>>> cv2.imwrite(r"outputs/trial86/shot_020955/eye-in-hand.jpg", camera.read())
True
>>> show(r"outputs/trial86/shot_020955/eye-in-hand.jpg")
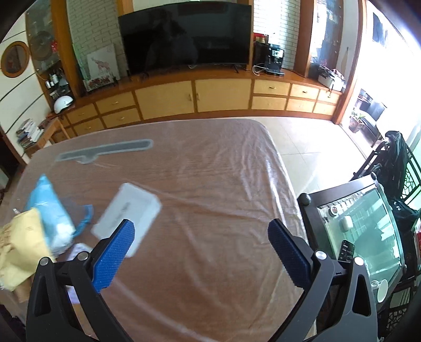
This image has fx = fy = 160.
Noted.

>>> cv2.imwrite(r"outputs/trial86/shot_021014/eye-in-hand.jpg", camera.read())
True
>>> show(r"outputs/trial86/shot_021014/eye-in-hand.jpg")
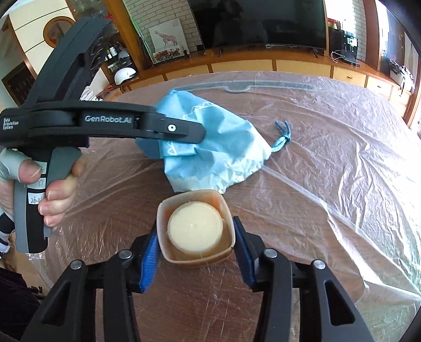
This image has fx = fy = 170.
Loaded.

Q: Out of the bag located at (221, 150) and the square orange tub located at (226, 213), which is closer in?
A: Of the square orange tub located at (226, 213) and the bag located at (221, 150), the one nearer the lens is the square orange tub.
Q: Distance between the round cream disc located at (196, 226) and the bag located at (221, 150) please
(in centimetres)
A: The round cream disc located at (196, 226) and the bag located at (221, 150) sit about 6.2 cm from each other.
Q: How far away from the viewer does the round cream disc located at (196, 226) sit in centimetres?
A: The distance from the camera to the round cream disc located at (196, 226) is 9.9 cm.
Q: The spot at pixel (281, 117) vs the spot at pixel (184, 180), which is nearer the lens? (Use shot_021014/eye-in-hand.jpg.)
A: Of the spot at pixel (281, 117) and the spot at pixel (184, 180), the one in front from the camera's view is the spot at pixel (184, 180).
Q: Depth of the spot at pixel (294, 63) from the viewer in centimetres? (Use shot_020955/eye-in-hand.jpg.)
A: The spot at pixel (294, 63) has a depth from the camera of 151.6 cm.
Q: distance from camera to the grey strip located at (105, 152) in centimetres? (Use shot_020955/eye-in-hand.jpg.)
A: Measured from the camera, the grey strip located at (105, 152) is 26.0 cm away.
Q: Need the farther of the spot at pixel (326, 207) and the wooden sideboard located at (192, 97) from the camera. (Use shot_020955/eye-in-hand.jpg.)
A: Of the spot at pixel (326, 207) and the wooden sideboard located at (192, 97), the more distant from the viewpoint is the wooden sideboard located at (192, 97).
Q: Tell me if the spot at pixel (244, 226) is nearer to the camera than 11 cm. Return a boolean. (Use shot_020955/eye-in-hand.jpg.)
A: false
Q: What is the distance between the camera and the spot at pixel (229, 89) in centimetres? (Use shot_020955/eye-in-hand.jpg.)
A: The z-distance from the camera to the spot at pixel (229, 89) is 139.6 cm.
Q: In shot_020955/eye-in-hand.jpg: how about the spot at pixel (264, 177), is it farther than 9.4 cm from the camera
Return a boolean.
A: true
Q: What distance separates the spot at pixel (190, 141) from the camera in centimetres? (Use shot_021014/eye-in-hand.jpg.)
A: The camera depth at the spot at pixel (190, 141) is 13.1 cm.
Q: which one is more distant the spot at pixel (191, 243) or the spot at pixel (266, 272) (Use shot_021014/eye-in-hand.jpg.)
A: For the spot at pixel (191, 243) versus the spot at pixel (266, 272), the deeper object is the spot at pixel (191, 243).
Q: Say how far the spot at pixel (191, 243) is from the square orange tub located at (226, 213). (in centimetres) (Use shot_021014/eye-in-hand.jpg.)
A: In the real scene, the spot at pixel (191, 243) and the square orange tub located at (226, 213) are separated by 2.8 cm, point to point.
